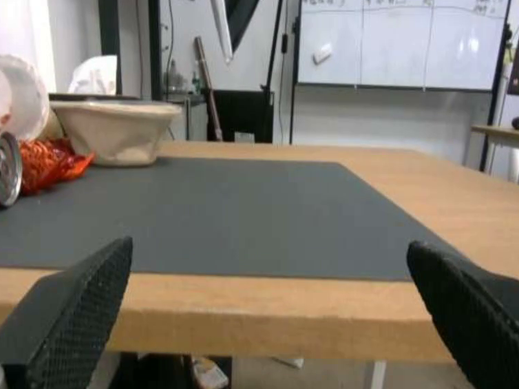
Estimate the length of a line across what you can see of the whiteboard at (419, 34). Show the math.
Physical span: about 146.1 cm
Endpoints: (300, 30), (501, 37)
Apparent span = sqrt((501 - 300)^2 + (37 - 30)^2) = 201 px
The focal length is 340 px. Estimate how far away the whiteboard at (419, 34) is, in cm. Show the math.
Depth = focal length * physical span / apparent span = 340 * 146.1 / 201 = 247.1 cm
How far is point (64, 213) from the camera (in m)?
0.313
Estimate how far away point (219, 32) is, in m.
1.241
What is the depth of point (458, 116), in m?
2.872
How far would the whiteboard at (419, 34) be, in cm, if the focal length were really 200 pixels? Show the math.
Depth = focal length * physical span / apparent span = 200 * 146.1 / 201 = 145.4 cm
